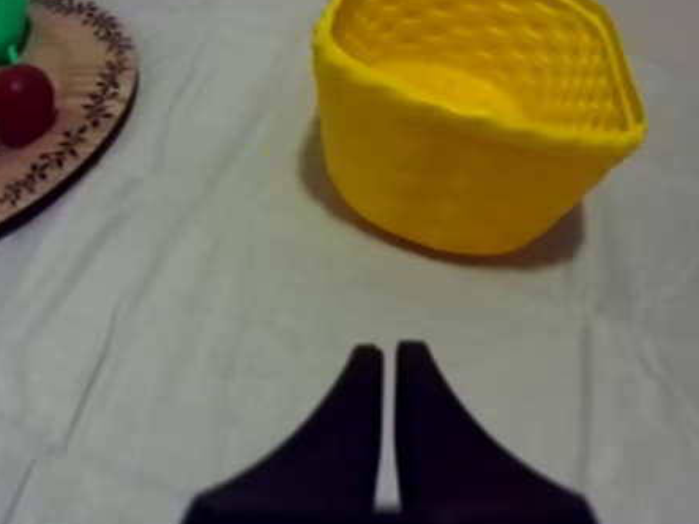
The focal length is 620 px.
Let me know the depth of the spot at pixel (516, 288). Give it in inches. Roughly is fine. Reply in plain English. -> The range from the camera to the spot at pixel (516, 288) is 13 inches.
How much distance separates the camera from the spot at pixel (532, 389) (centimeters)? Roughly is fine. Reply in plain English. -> The estimated depth of the spot at pixel (532, 389) from the camera is 30 centimeters.
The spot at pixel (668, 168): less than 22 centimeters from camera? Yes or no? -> No
